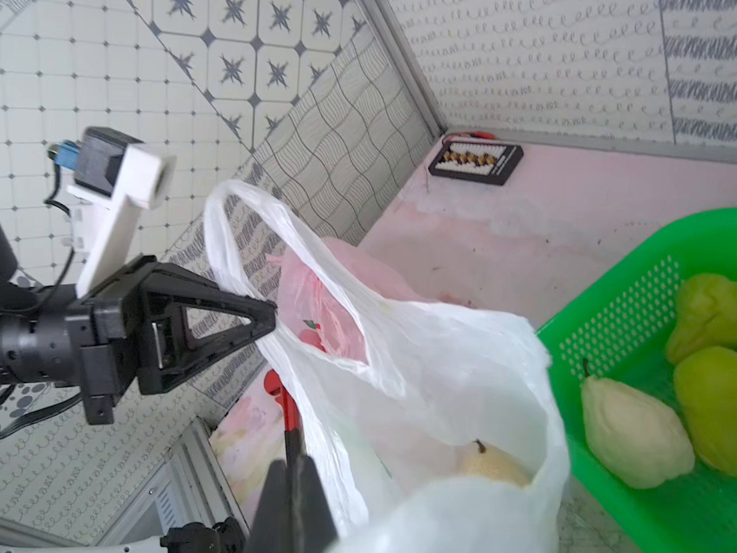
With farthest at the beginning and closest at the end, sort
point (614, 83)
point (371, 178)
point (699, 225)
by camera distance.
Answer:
point (371, 178) > point (614, 83) > point (699, 225)

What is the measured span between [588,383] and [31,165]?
0.677 metres

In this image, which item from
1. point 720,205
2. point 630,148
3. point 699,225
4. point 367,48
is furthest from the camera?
point 367,48

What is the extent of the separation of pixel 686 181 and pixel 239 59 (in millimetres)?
608

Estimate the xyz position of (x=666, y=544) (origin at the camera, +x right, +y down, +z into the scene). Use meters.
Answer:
(0.192, 0.165, 0.338)

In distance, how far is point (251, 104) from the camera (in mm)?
633

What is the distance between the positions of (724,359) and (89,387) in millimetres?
466

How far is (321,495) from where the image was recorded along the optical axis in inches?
3.27

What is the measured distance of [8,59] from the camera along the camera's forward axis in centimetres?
41.3

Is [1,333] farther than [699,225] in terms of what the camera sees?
No

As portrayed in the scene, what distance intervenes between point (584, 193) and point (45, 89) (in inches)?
28.78

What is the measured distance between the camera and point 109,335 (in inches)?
7.55

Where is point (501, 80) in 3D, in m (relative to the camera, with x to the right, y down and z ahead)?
(0.208, -0.300, 0.711)

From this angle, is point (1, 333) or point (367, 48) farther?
point (367, 48)

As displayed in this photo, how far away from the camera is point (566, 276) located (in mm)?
579

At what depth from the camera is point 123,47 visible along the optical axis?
49.0 cm

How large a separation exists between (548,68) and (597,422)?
0.460m

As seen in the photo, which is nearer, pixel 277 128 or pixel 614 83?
pixel 614 83

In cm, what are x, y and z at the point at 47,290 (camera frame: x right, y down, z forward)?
(-20.0, 0.9, 22.6)

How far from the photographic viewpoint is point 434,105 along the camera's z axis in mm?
859

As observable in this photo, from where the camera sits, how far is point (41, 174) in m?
0.472

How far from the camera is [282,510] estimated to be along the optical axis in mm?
77

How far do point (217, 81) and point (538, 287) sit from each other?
0.526m
